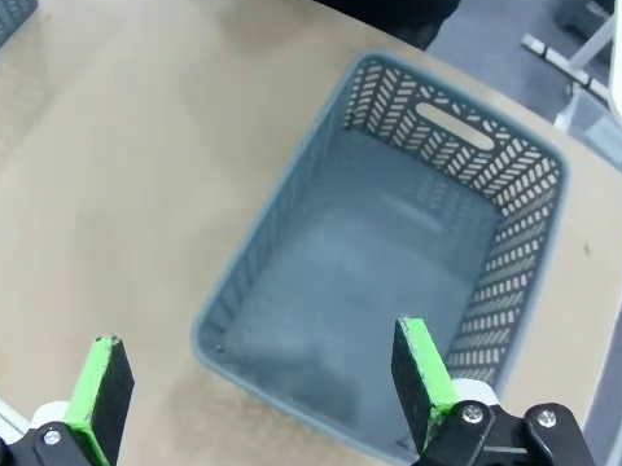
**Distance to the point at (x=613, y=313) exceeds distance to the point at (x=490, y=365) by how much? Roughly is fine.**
Just about 139 mm.

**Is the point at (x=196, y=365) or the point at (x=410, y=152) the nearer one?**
The closer one is the point at (x=196, y=365).

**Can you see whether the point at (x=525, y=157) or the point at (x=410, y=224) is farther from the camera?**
The farther one is the point at (x=410, y=224).

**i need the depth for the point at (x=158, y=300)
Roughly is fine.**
I'd say 433 mm.

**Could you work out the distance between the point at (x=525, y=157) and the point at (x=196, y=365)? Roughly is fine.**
roughly 368 mm

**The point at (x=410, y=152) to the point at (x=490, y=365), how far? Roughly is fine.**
It's about 246 mm.

